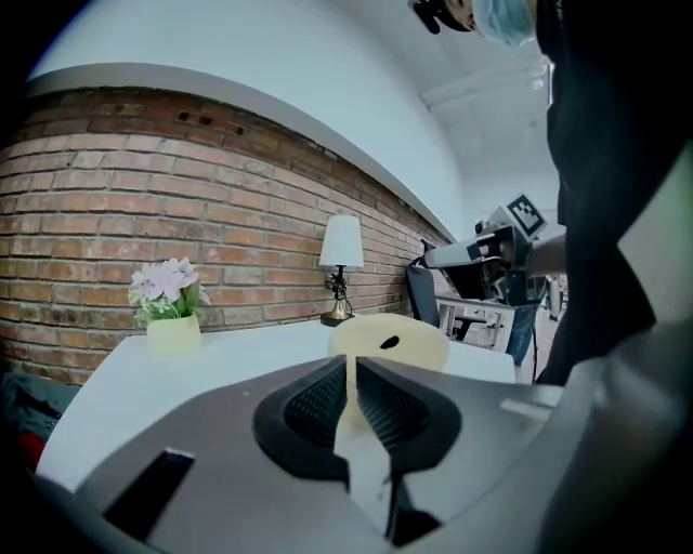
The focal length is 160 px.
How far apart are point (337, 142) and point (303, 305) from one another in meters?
0.64

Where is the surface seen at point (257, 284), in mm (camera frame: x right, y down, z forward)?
(-287, 23, 469)

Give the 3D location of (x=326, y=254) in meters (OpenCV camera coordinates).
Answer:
(-0.075, -0.073, 0.535)

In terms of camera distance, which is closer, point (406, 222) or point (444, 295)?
point (406, 222)

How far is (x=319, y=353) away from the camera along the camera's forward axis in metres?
0.36

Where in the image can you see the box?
(392, 341)

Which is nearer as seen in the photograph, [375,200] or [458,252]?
[458,252]

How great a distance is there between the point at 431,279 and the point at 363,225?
2.636 feet

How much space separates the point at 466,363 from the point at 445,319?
2.20 meters

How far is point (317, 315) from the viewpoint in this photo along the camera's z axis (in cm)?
63.7

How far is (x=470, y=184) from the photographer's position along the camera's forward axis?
7.155 feet

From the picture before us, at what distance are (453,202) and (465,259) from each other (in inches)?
79.15

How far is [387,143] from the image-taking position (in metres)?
0.68

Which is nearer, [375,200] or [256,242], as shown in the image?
[256,242]

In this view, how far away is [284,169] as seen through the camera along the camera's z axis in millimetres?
493

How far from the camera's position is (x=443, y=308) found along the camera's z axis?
202.9 cm

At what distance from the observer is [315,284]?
0.62 m

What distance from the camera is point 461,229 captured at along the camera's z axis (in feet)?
6.86
